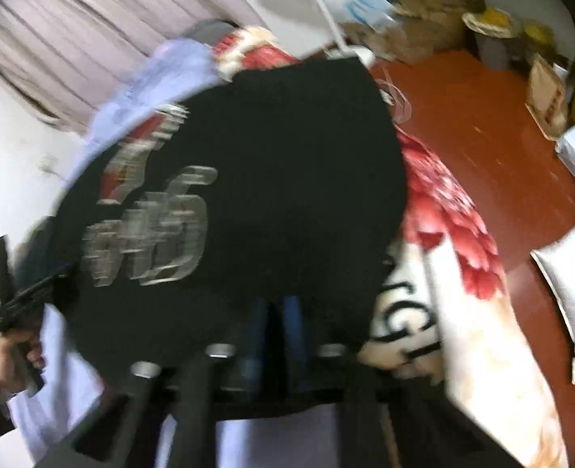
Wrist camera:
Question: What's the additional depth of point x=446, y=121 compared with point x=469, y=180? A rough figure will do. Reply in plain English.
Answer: Close to 10 cm.

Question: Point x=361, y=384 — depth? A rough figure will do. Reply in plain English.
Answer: The depth is 6 cm.

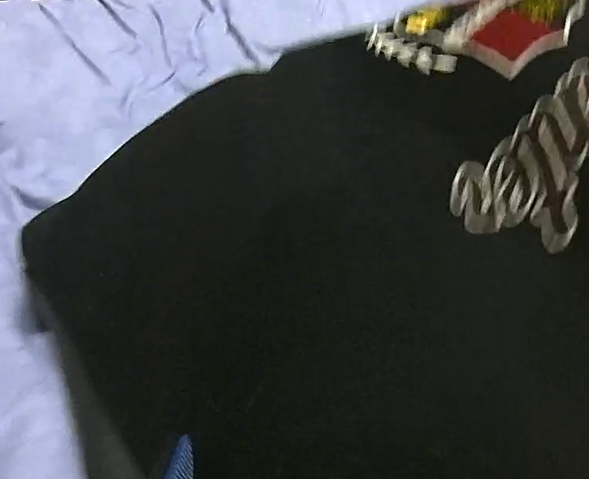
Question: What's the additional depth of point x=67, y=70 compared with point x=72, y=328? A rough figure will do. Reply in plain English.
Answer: Close to 20 cm.

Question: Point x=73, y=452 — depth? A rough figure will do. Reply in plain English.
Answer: The depth is 16 cm.

